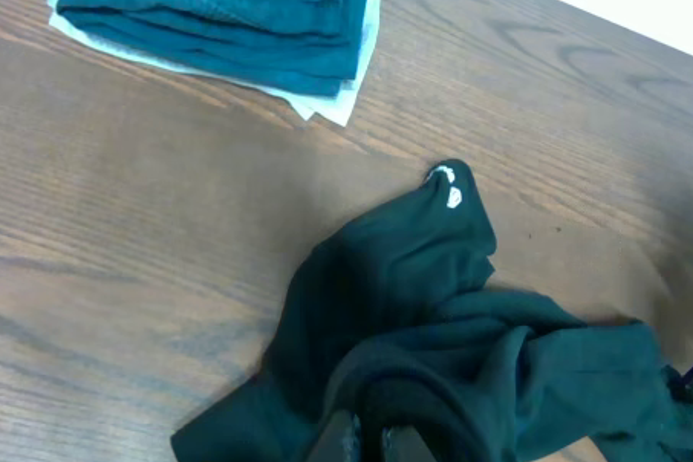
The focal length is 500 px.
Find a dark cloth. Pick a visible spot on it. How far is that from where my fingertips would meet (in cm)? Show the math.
Where the fingertips would meet: at (365, 434), depth ≈ 9.5 cm
Dark cloth: at (266, 34), depth ≈ 43.5 cm
Ahead = object depth − fingertip depth = 43.5 − 9.5 = 34.0 cm
Right of the fingertips ≈ -9.0 cm
Down from the fingertips ≈ -23.1 cm
Total distance = √(ahead² + right² + down²) = √(34.0² + (-9.0)² + (-23.1)²) = 42.1 cm
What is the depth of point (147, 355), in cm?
36.4
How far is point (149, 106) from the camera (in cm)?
43.9
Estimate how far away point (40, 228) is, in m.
0.375
